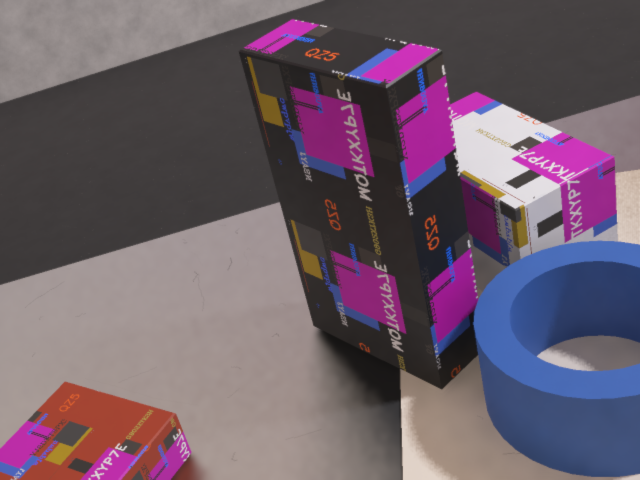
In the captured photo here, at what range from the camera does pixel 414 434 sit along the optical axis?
1.550ft

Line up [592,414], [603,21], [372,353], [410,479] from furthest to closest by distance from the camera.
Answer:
[603,21] → [372,353] → [410,479] → [592,414]

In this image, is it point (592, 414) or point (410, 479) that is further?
point (410, 479)

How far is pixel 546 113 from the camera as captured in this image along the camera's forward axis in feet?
7.43

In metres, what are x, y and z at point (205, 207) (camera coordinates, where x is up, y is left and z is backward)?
(0.074, 0.260, -2.235)

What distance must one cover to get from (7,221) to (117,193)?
273 millimetres

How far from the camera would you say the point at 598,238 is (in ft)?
1.70

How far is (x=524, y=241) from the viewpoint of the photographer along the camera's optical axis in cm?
49.1

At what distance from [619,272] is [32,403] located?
1.063 ft

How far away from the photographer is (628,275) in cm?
47.1

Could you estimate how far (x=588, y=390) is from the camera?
1.337 ft

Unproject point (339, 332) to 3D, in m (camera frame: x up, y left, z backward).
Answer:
(-0.050, -0.011, -0.536)

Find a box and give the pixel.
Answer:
(370, 191)

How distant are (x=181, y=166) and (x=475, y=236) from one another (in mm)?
1945

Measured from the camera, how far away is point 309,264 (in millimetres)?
519

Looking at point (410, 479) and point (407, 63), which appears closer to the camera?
point (407, 63)

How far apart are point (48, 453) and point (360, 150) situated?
0.685 feet

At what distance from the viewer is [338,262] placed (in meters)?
0.50
